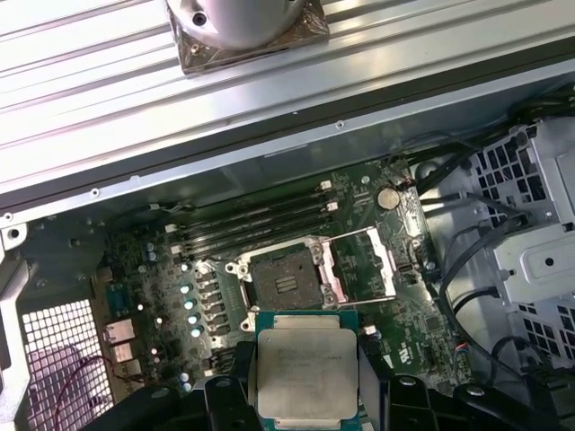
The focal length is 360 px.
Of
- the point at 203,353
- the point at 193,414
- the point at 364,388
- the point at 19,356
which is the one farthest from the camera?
the point at 203,353

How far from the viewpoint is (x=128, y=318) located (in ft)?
1.013

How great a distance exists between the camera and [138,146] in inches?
14.50

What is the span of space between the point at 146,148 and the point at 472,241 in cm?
34.0

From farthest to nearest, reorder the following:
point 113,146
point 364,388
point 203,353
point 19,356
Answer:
point 113,146 → point 203,353 → point 19,356 → point 364,388

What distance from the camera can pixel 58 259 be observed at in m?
0.239

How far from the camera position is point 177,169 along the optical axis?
193 mm

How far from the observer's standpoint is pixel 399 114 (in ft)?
0.635

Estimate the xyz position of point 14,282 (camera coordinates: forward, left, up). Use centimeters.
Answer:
(20.6, 15.8, -3.7)

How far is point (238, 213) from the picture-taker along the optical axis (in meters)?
0.338

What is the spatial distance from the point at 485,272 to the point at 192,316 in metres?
0.282

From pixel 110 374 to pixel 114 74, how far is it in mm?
299

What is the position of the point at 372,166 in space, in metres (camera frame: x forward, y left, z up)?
(0.341, -0.083, 0.051)

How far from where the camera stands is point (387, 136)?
0.870ft

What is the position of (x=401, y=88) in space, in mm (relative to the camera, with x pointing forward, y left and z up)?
(193, -63, 72)

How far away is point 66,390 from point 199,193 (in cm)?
17.5

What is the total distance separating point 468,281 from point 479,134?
0.464ft

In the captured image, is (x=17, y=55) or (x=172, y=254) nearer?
(x=172, y=254)

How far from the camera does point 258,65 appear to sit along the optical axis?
37.5 centimetres

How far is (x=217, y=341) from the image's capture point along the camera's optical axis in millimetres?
331

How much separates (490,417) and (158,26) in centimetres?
43.6

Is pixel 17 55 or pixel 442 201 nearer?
pixel 442 201

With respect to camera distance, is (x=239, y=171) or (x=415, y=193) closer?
(x=239, y=171)
